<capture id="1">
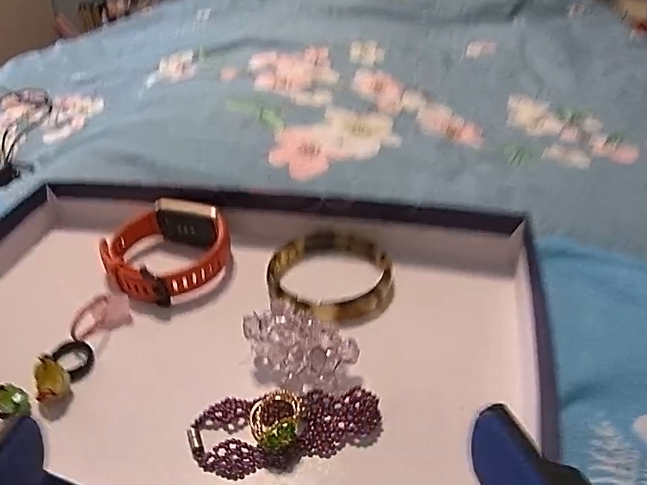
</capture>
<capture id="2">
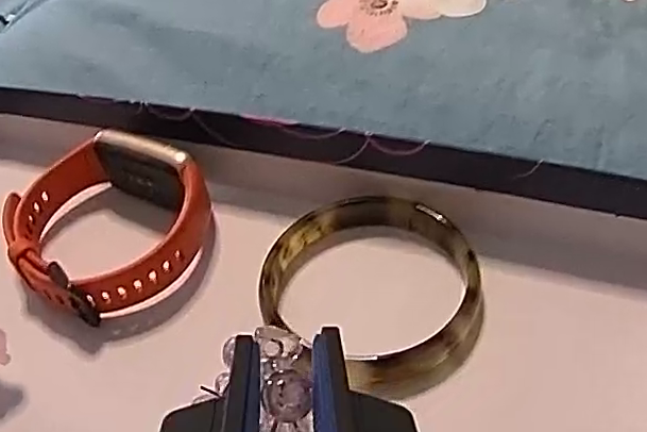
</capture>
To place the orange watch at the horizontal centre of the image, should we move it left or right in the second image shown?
right
